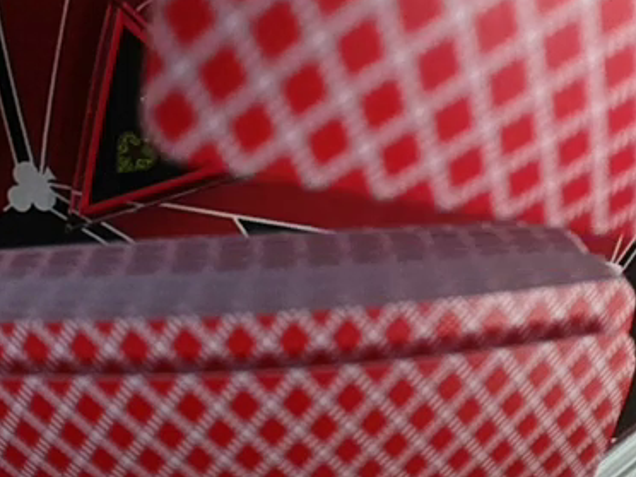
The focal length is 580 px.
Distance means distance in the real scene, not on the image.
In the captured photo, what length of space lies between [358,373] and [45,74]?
144 mm

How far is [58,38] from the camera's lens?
14.4cm

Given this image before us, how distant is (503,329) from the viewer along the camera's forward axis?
0.04 meters

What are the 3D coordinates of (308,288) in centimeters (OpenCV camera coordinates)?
(-0.1, 0.4, 4.4)

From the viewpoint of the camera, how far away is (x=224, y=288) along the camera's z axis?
4.4 centimetres

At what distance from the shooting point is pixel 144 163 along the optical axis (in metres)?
0.16

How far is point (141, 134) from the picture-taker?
0.504ft

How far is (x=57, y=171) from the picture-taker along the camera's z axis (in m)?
0.16

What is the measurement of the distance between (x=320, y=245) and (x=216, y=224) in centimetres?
12.5

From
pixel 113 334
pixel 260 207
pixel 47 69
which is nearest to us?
pixel 113 334

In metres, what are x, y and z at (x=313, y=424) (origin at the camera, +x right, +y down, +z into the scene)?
(0.000, 0.014, 0.042)

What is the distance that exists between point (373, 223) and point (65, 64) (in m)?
0.10

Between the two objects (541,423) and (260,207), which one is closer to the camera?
(541,423)

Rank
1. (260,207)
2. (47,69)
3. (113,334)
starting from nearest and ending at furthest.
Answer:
(113,334)
(47,69)
(260,207)

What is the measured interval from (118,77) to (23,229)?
57 mm

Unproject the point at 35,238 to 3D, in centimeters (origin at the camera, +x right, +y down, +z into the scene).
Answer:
(-8.7, 0.1, 16.4)

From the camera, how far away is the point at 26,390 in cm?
3.8

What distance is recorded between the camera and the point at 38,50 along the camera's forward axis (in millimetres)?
144

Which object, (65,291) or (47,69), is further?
(47,69)

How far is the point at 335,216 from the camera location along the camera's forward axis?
0.584 feet

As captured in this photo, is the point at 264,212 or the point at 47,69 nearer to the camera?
the point at 47,69

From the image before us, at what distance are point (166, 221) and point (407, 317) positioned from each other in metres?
0.14
